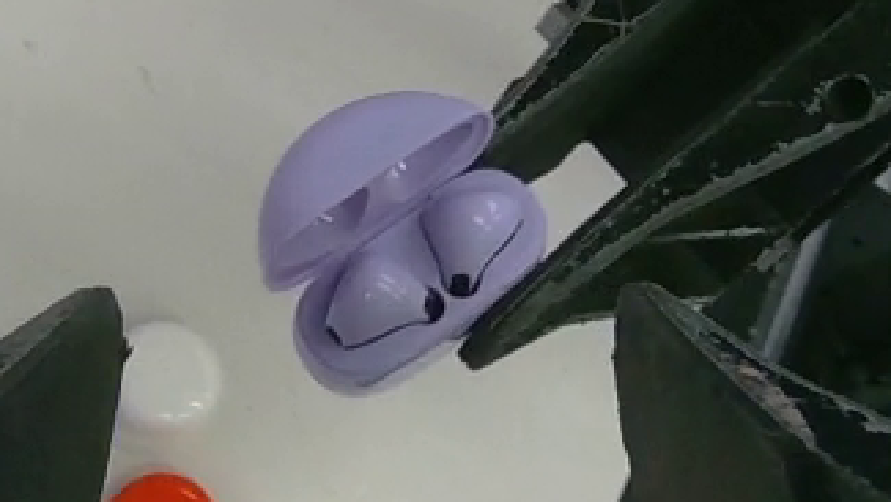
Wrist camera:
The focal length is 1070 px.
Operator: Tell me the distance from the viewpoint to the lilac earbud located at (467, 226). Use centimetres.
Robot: 18.1 cm
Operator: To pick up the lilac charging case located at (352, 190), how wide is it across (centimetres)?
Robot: 4.2 cm
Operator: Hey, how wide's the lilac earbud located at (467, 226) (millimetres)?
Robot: 14 mm
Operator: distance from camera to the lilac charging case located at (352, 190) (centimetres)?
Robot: 16.9 cm
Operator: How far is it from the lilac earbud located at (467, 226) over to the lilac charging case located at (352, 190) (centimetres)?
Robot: 2.4 cm
